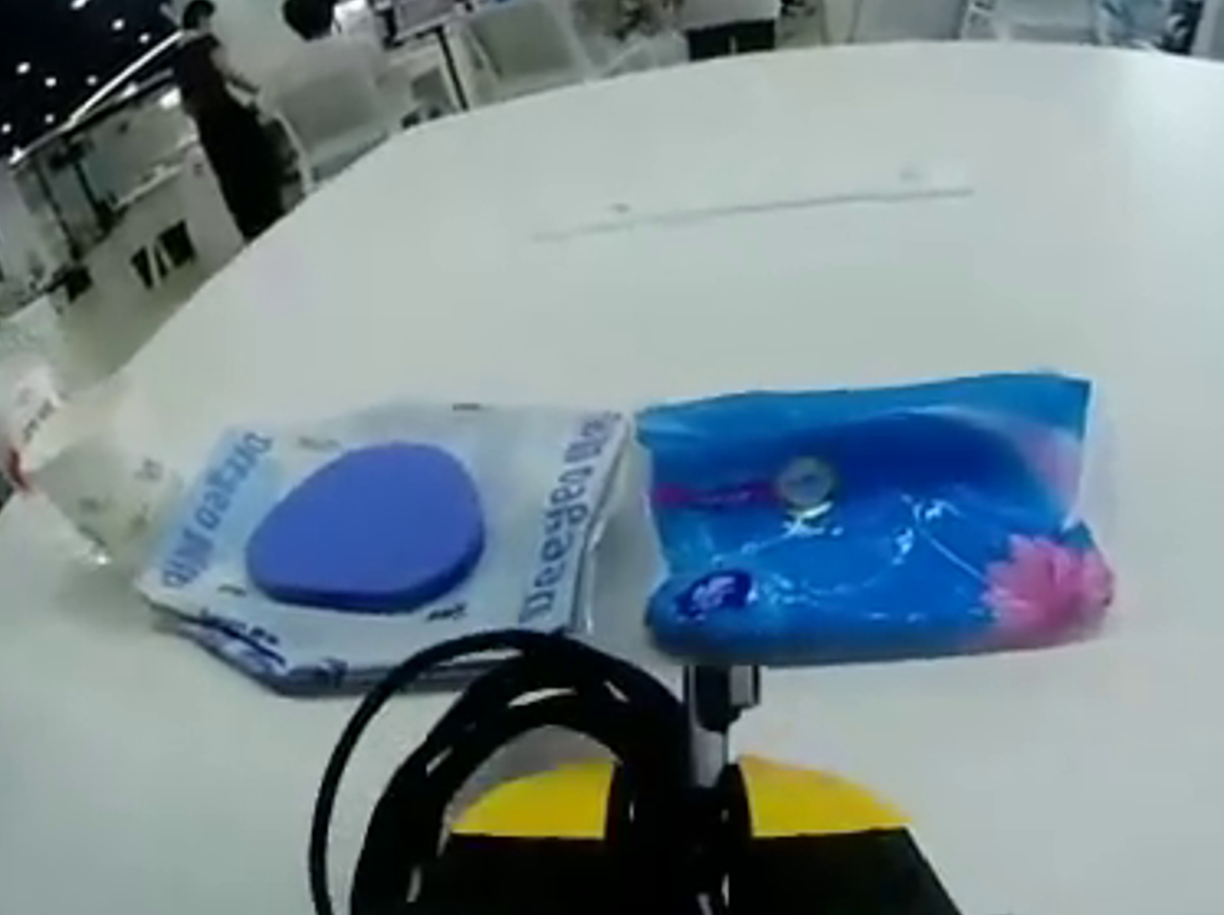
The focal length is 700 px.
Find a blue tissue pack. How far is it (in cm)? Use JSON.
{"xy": [835, 523], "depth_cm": 19.1}
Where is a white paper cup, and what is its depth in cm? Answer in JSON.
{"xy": [90, 464], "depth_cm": 22.0}
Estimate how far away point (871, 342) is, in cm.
27.9
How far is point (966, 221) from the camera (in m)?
0.35
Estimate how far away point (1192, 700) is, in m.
0.14
